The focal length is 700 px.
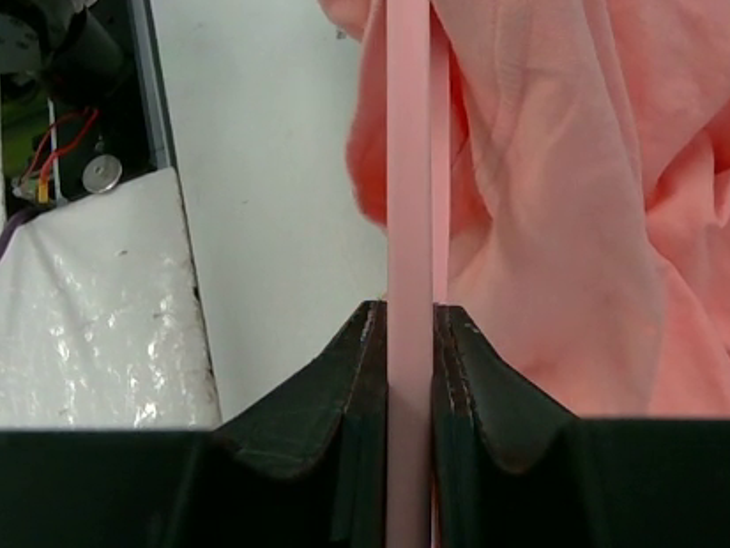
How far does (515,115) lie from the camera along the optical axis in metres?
0.187

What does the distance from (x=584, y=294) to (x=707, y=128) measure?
0.614 feet

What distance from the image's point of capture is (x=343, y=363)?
0.105 metres

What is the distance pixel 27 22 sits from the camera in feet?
1.360

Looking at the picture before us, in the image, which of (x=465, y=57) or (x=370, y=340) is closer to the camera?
(x=370, y=340)

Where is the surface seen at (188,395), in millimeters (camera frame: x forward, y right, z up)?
(428, -104, -71)

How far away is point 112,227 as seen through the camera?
484mm

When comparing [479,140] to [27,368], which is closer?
[479,140]

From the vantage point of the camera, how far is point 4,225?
50.7cm

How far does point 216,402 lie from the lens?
42.3 centimetres

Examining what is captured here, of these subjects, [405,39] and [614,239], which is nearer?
[405,39]

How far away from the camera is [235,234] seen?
0.461m

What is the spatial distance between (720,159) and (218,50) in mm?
358

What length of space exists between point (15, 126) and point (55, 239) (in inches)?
4.43

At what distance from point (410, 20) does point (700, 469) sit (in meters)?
0.088

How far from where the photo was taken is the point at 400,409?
0.101 meters

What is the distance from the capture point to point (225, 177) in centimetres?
47.8

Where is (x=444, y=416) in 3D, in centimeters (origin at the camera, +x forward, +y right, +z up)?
(9.0, 1.0, -1.8)

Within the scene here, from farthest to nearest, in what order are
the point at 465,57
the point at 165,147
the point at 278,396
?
the point at 165,147 → the point at 465,57 → the point at 278,396

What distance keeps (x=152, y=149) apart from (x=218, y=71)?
0.075 meters

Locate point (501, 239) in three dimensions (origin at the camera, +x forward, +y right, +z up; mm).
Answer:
(210, 42, 11)

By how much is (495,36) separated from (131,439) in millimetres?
160

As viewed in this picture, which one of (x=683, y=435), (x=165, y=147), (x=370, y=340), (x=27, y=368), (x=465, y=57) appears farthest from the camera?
(x=165, y=147)
